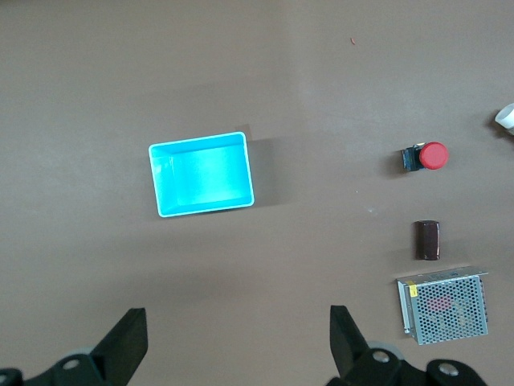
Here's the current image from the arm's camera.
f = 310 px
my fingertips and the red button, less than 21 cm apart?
no
